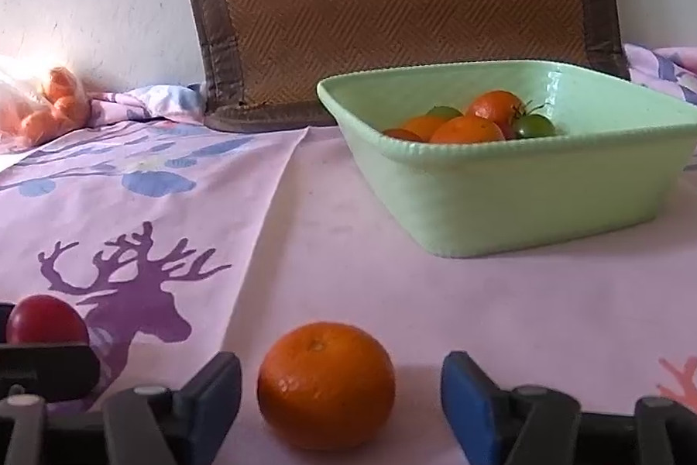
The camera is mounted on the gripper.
please estimate depth for the red fruit at [39, 317]
Use metres.
0.173 metres
For a two-finger grasp, how wide is the orange at [327, 380], in metres?
0.036 metres
Which is nearer to us in this shot, the pale green basket at [624, 145] or the orange at [327, 380]?
The orange
The pale green basket at [624, 145] is how far from the red fruit at [39, 317], in metres?
0.224 metres
